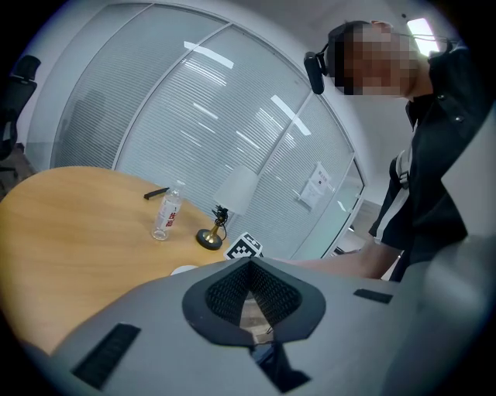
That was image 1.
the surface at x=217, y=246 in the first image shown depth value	50.5 centimetres
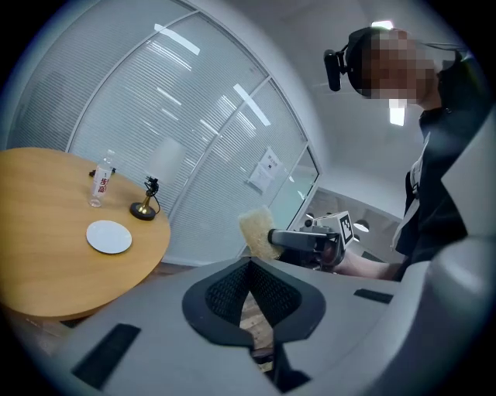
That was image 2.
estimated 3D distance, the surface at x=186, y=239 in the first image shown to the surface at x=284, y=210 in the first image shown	97.0 centimetres
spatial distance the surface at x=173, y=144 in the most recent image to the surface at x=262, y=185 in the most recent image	111.4 centimetres
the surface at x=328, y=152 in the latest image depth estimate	200.1 centimetres
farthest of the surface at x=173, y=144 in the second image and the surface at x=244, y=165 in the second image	The surface at x=244, y=165 in the second image
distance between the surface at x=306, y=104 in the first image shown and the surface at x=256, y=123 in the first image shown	61.1 centimetres
